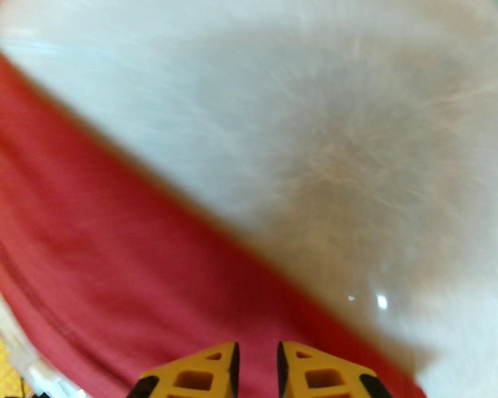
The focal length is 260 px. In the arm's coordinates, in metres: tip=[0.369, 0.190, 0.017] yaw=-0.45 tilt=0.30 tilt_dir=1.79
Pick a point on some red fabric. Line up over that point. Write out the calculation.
Red fabric: pixel (116, 283)
Going straight down, the gripper lands at: (262, 319)
Offset right in the image: about -0.073 m
Offset up in the image: about 0.007 m
Image right, in the arm's axes = (cos(yaw), sin(yaw)) = (cos(-0.45), sin(-0.45)) = (0.900, -0.435)
Image up, in the arm's axes = (-sin(yaw), cos(yaw)) = (0.435, 0.900)
Move = offset right * image right + offset up * image up = -0.073 * (0.900, -0.435) + 0.007 * (0.435, 0.900) = (-0.063, 0.038) m
New position = tip + move = (0.369, 0.190) + (-0.063, 0.038) = (0.306, 0.228) m
Distance to move = sqrt((-0.063)^2 + 0.038^2) = 0.074 m
Lined up before moving (within 0.02 m)? 0.074 >= 0.02, so no
